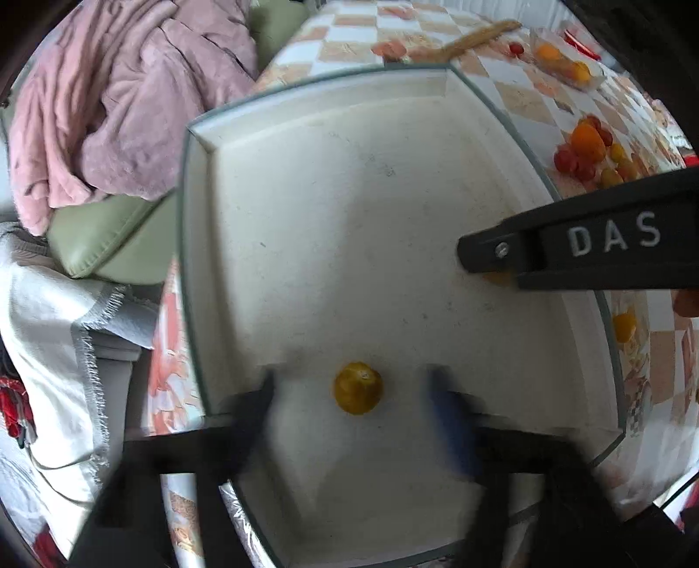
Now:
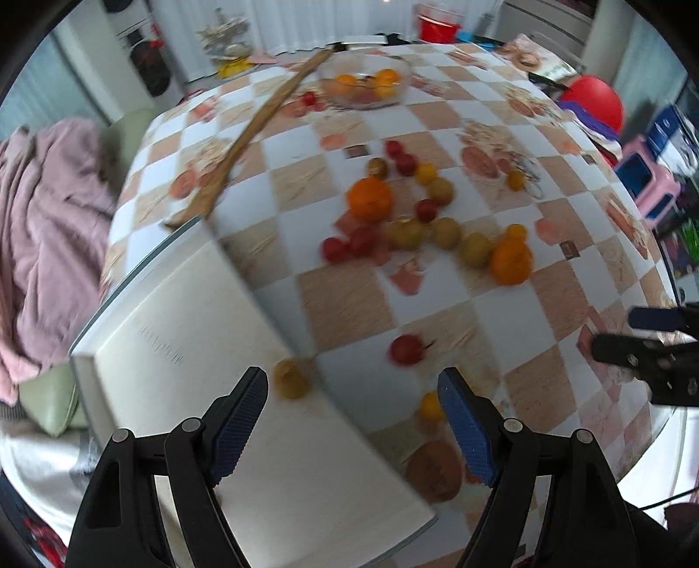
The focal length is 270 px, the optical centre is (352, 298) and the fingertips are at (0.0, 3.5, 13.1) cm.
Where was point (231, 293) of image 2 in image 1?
[470, 143]
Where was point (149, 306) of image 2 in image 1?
[341, 117]
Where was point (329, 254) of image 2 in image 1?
[561, 162]
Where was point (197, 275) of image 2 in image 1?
[423, 114]
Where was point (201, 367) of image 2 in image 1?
[419, 190]
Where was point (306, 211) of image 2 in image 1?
[532, 124]
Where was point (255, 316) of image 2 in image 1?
[496, 172]
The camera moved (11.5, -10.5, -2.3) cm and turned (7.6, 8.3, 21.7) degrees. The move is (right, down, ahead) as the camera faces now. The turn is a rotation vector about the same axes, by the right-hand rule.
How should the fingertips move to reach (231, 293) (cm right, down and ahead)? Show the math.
Match in image 1: (470, 143)
Lens distortion: too large to triangulate
Depth ≈ 20.5 cm
Right of the camera ≈ -9.8 cm
Down from the camera ≈ -0.4 cm
Offset = (right, down, depth) − fingertips = (-9.8, -0.4, 20.5) − (0.0, 3.5, 13.1) = (-9.8, -3.9, 7.4) cm
Would closing now pinch that exact spot? no
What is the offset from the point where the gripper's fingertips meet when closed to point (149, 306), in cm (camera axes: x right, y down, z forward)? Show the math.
Match in image 1: (341, 117)
Lens distortion: too large to triangulate
Depth ≈ 20.3 cm
Right of the camera ≈ -19.3 cm
Down from the camera ≈ 0.7 cm
Offset = (right, down, depth) − fingertips = (-19.3, 0.7, 20.3) − (0.0, 3.5, 13.1) = (-19.3, -2.8, 7.2) cm
Would closing now pinch that exact spot? no
